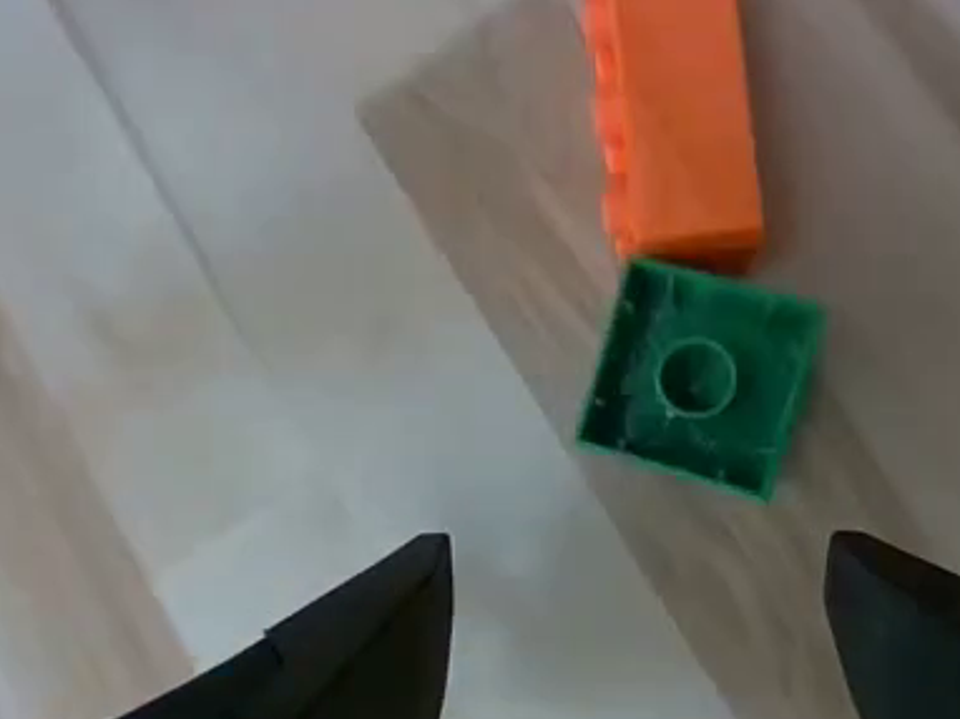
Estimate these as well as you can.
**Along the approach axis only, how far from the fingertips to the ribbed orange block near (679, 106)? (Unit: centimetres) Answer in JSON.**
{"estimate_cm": 3.6}

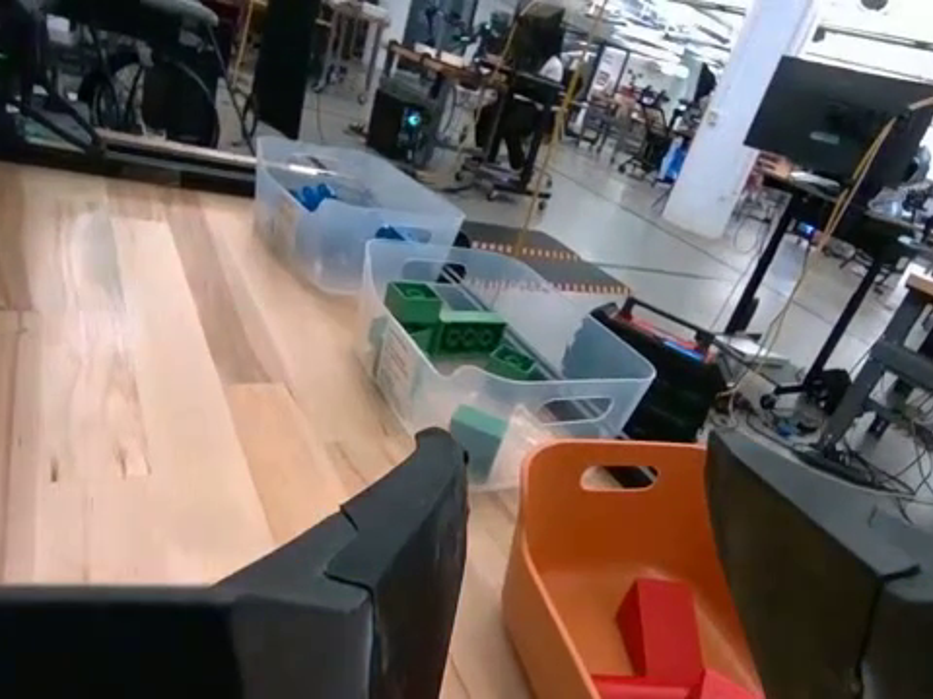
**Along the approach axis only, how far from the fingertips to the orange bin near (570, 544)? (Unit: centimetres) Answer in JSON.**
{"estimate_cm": 16.8}

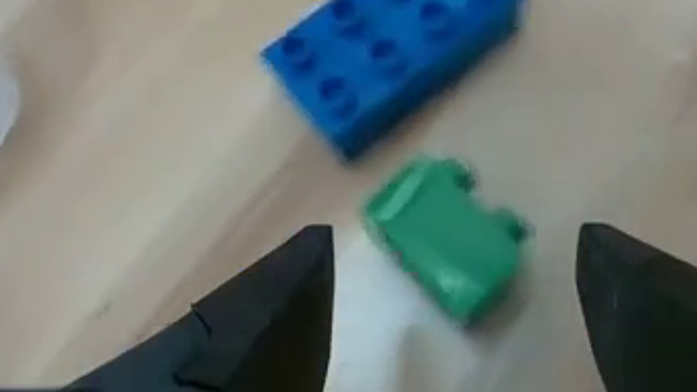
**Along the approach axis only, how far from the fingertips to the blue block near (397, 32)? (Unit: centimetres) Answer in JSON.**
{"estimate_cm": 7.6}

